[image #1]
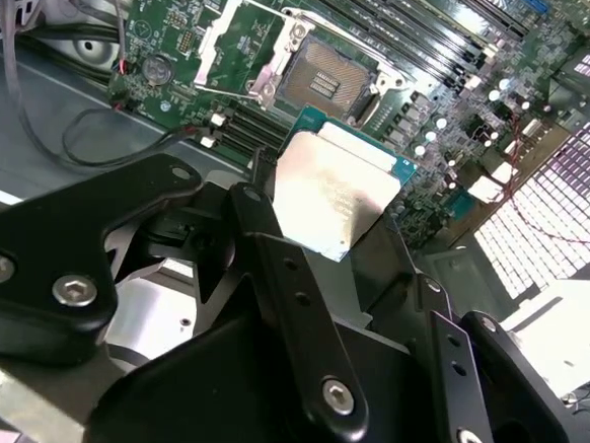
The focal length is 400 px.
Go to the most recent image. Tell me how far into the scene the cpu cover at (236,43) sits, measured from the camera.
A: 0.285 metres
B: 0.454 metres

A

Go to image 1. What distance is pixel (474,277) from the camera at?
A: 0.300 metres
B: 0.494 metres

A

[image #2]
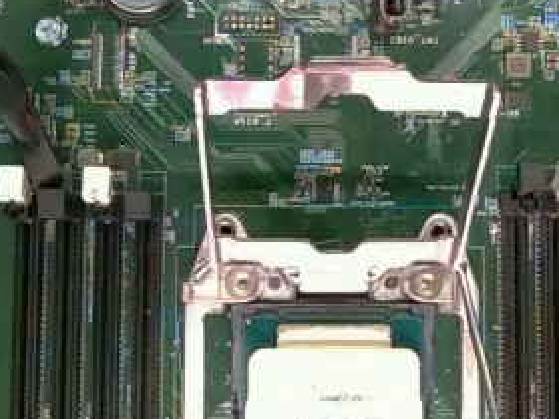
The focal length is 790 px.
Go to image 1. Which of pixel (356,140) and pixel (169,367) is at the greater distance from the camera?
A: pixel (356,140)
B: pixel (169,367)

A

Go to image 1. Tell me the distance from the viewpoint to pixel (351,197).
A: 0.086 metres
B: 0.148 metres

B

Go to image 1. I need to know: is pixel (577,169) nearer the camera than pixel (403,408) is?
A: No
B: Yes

A

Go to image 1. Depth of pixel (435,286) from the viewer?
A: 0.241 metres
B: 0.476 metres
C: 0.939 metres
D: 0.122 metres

D

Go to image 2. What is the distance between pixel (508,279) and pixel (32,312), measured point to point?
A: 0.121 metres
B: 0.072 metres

A

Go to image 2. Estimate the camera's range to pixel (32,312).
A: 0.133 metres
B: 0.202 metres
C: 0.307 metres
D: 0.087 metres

B

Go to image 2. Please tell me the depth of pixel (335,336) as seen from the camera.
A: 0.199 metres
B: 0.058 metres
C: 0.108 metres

A

